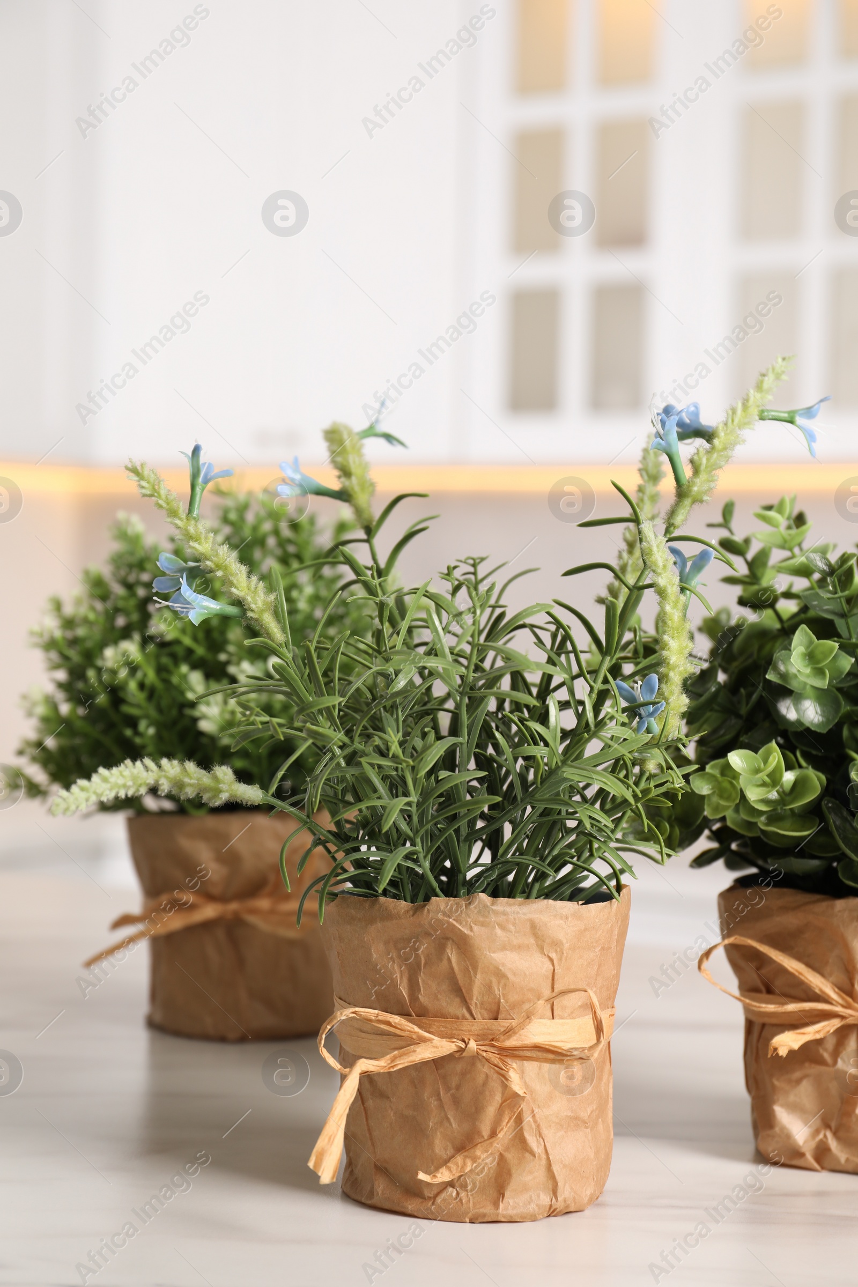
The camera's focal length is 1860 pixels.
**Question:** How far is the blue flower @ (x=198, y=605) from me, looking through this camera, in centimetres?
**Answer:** The camera is 55 centimetres from the blue flower @ (x=198, y=605).

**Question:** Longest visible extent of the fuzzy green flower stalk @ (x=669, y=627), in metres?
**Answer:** Estimated 0.06 metres.

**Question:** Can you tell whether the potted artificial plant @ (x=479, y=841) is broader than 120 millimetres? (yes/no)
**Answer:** yes

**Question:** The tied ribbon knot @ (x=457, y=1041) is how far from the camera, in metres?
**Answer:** 0.54 metres from the camera.

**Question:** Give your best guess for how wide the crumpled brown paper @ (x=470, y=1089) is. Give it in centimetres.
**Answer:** Around 10 centimetres, I'd say.

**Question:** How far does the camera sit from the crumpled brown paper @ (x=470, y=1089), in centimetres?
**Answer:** That's 54 centimetres.

